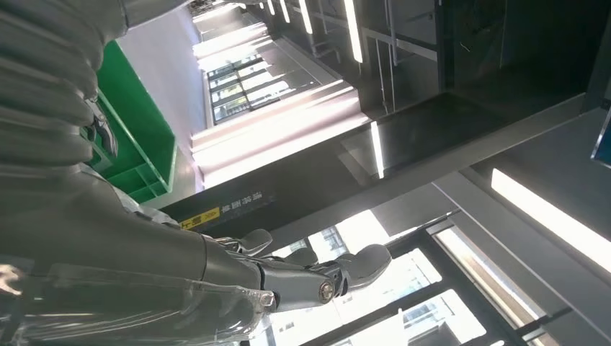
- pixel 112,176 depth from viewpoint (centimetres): 55
